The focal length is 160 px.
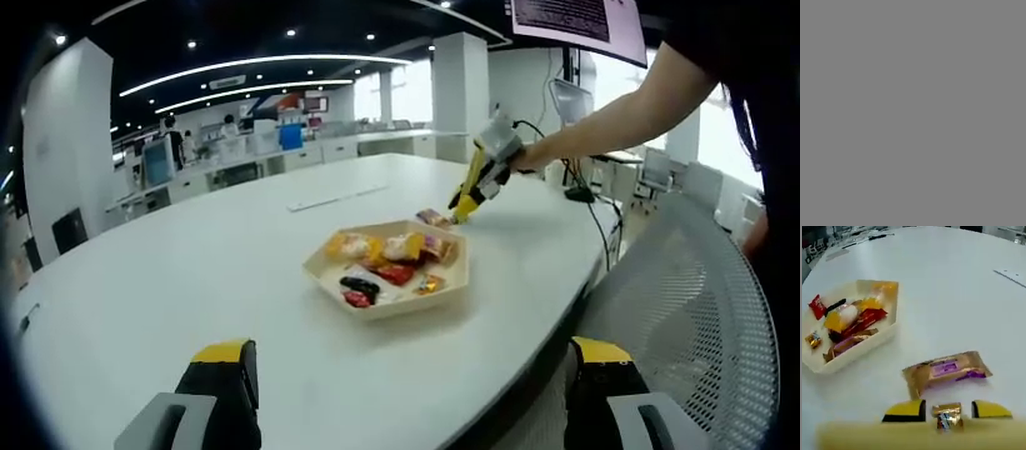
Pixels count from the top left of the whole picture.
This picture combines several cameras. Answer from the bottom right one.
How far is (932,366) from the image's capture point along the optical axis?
0.504 ft

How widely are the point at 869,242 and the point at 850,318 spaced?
1.02 metres

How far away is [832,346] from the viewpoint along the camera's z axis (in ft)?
0.60

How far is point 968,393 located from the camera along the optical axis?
142mm

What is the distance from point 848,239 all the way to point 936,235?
3.266 ft

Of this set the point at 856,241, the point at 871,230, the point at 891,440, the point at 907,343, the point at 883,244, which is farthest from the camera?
the point at 871,230

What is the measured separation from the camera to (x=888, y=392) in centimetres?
15.8

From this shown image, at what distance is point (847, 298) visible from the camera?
301 mm

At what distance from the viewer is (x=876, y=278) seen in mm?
375

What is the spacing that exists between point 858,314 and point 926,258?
335mm

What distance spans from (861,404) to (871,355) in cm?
6.6

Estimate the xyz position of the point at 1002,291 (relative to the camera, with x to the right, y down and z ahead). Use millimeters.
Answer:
(175, -95, 266)

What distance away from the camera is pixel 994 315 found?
0.22m

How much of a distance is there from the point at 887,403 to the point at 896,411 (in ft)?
0.20

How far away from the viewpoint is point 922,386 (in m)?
0.14

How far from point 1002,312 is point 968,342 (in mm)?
94

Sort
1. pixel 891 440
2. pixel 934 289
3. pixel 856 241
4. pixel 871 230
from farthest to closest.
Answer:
pixel 871 230
pixel 856 241
pixel 934 289
pixel 891 440

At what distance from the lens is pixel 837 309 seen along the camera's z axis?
0.21 meters

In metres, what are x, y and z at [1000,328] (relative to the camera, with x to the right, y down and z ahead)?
(0.122, -0.013, 0.196)

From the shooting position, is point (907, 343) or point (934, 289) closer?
point (907, 343)

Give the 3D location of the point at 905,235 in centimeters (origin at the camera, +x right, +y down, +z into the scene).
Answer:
(-9.2, -69.1, 90.6)

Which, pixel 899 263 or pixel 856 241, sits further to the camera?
pixel 856 241

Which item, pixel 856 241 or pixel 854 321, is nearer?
pixel 854 321
